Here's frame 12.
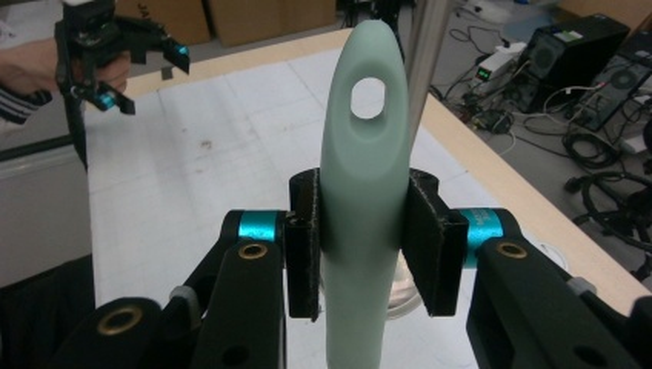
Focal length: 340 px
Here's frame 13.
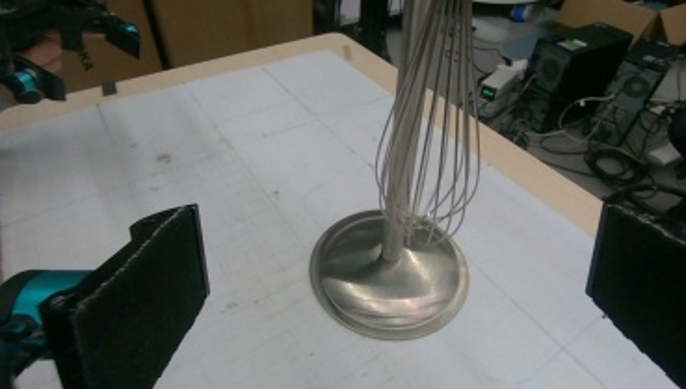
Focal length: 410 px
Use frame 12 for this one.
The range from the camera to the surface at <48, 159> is 133.9 cm.
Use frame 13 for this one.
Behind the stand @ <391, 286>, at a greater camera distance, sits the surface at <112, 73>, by 150.4 cm.
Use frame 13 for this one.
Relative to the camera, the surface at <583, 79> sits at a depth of 154.1 cm.
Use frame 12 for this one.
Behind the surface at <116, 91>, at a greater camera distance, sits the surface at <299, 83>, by 27.0 cm.
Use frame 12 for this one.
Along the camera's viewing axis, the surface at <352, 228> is 8.9 cm out.
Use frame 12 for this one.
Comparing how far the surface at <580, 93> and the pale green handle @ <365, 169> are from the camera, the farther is the surface at <580, 93>.
